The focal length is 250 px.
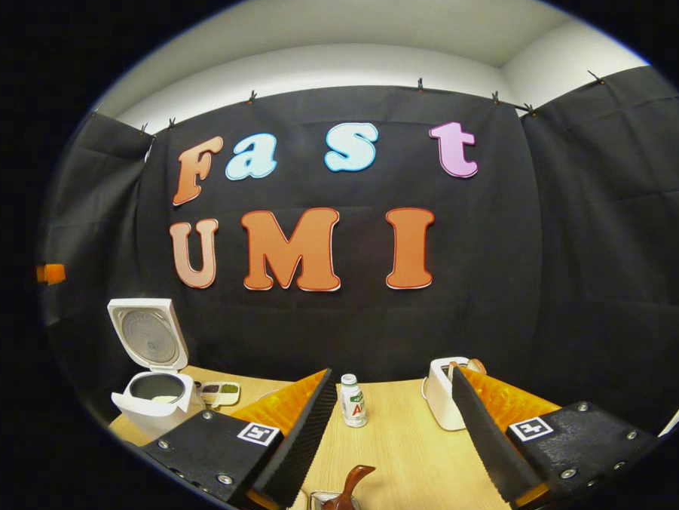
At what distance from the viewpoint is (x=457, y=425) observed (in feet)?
1.13

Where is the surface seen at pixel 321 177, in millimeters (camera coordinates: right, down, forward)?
(-71, -297, 777)

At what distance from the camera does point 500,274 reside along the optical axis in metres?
0.70

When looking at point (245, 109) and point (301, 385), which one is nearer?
point (301, 385)

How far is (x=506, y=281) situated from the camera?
69.2 centimetres

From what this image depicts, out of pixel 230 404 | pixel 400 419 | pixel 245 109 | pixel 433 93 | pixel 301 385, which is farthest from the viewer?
pixel 245 109

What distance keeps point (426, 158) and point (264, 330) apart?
36.14 inches

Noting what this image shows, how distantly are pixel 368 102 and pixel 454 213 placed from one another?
60.5 centimetres

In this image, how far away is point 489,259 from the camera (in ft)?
2.34

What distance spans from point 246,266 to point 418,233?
61.7 centimetres

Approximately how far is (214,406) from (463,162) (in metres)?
1.28

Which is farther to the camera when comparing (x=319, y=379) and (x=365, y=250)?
(x=365, y=250)

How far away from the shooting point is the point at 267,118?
0.83 meters

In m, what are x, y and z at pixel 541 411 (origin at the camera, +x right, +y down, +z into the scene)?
(0.083, 0.079, 0.053)

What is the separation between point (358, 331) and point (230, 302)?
20.06 inches

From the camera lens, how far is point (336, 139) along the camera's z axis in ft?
2.53

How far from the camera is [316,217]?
2.513ft

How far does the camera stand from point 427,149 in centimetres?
74.4

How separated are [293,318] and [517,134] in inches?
50.39

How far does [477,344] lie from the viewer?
2.302 ft

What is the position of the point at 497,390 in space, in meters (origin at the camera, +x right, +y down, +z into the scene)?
(0.078, 0.082, 0.085)

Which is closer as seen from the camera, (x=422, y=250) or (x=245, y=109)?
(x=422, y=250)

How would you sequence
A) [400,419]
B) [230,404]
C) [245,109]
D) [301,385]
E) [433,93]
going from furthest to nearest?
[245,109] → [433,93] → [230,404] → [400,419] → [301,385]
